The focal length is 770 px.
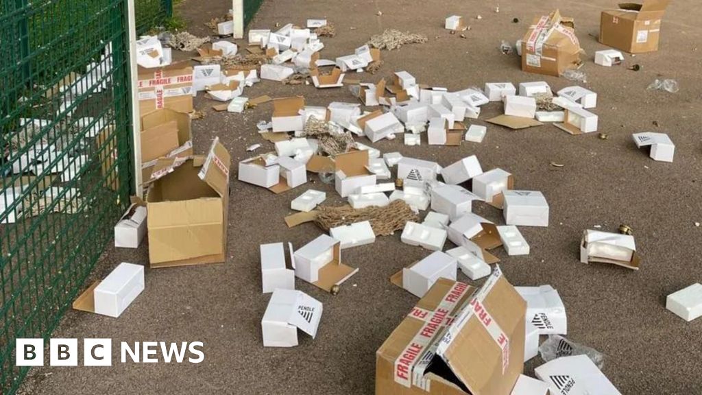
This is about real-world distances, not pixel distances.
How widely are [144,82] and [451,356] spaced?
3151mm

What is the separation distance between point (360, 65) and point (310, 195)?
2587 millimetres

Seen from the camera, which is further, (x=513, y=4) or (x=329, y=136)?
(x=513, y=4)

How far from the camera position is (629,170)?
4.56 m

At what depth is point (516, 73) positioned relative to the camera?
21.0 feet

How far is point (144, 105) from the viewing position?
4730mm

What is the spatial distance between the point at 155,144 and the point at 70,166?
1.08 m

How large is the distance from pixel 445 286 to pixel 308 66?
3.97 meters

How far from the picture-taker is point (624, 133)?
16.9 feet

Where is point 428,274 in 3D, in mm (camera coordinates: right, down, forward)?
(321, 321, 3201)

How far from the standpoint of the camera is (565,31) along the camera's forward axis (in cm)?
635

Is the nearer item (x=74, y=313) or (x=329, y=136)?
(x=74, y=313)

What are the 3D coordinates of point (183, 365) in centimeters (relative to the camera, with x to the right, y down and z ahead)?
(-61, 61, 279)

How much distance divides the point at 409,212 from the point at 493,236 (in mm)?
456

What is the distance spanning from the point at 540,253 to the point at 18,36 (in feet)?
8.06

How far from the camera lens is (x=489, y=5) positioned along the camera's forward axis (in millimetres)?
9062

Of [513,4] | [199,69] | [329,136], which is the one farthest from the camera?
[513,4]

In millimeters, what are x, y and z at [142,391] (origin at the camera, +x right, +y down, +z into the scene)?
(-719, 669, 2648)

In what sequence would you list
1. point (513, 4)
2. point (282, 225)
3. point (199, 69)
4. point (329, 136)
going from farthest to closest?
point (513, 4), point (199, 69), point (329, 136), point (282, 225)

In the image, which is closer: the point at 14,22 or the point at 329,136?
the point at 14,22

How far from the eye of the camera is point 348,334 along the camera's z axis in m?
2.99

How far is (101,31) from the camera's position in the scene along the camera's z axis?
3375 mm

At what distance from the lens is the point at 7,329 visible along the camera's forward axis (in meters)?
2.64
